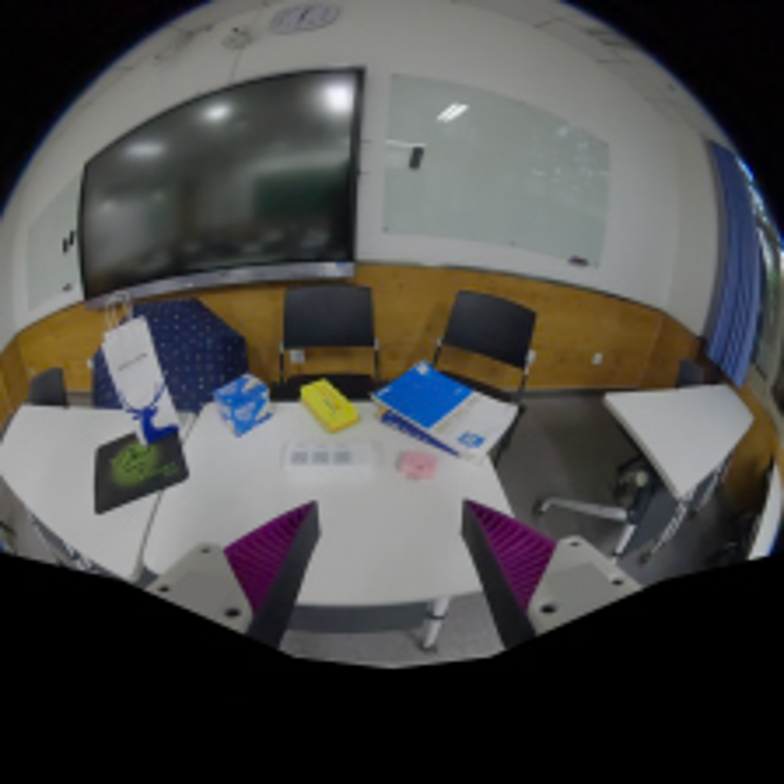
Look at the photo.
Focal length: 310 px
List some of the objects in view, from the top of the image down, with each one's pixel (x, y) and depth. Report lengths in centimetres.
1. glass whiteboard: [460, 162]; 123.4 cm
2. black chair: [341, 313]; 139.7 cm
3. black chair: [491, 327]; 143.5 cm
4. blue book: [425, 397]; 77.7 cm
5. blue tissue box: [243, 404]; 62.3 cm
6. yellow box: [330, 407]; 70.3 cm
7. blue book: [386, 418]; 72.0 cm
8. white power strip: [351, 456]; 59.5 cm
9. pink sticky note pad: [414, 463]; 60.7 cm

